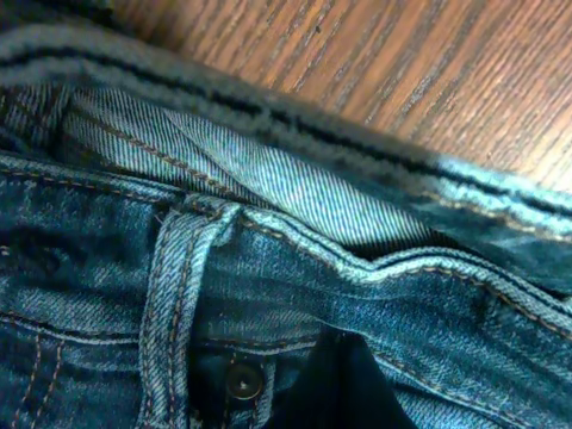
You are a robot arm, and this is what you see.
Q: Seen from the camera, does reaching the rivet at (244, 381) from its right put the hand between the waistband at (355, 268) and the rivet at (244, 381)?
A: Yes
Q: Starting above the rivet at (244, 381), does the gripper need to move right in the image to reach the waistband at (355, 268)?
A: Yes
Q: If you index the photo as a matrix with rows counted from the top, does the waistband at (355, 268) sit in a later row than the rivet at (244, 381)?
A: No
